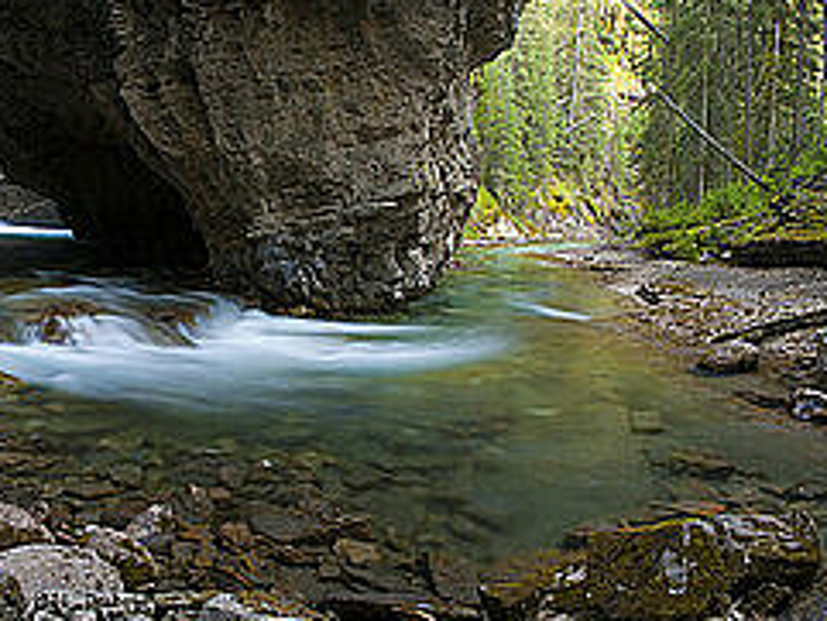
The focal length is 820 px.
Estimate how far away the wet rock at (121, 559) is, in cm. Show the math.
Endpoints: (89, 525), (155, 582)
Physical size ≈ 30.6 cm
Size in the image = sqrt((155 - 89)^2 + (582 - 525)^2) = 87 px
Distance = focal length * physical size / size in the image = 820 * 30.6 / 87 = 288.4 cm
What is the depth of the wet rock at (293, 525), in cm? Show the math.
Endpoints: (250, 520), (332, 534)
Physical size ≈ 36.4 cm
Size in the image = sqrt((332 - 250)^2 + (534 - 520)^2) = 83 px
Distance = focal length * physical size / size in the image = 820 * 36.4 / 83 = 359.6 cm
